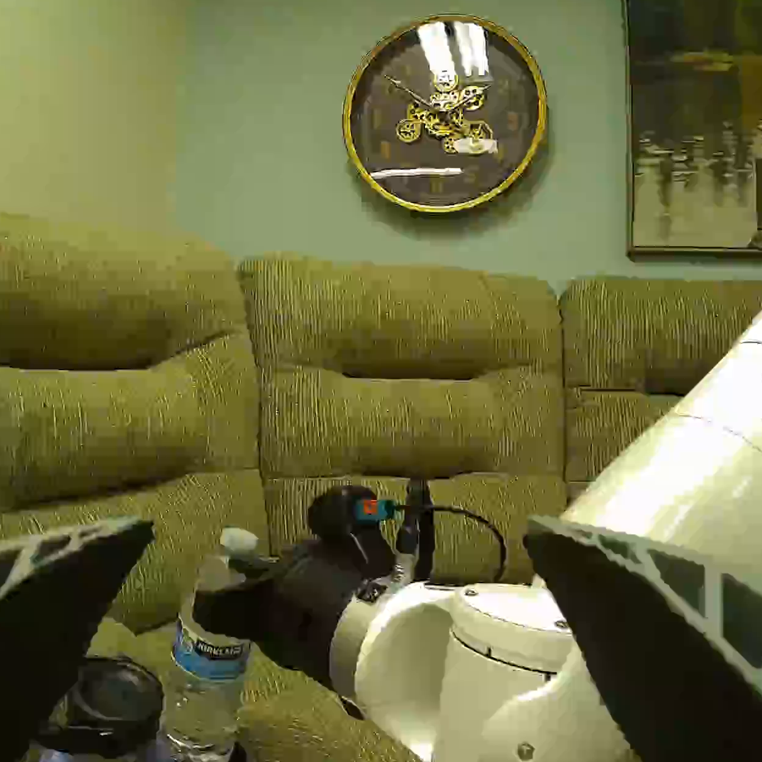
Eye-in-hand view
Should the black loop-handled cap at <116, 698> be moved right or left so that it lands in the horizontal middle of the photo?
Right.

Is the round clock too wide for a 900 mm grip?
Nope.

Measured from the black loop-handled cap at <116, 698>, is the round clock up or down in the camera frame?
Up.

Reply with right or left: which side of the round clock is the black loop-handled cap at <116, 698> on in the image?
Left.

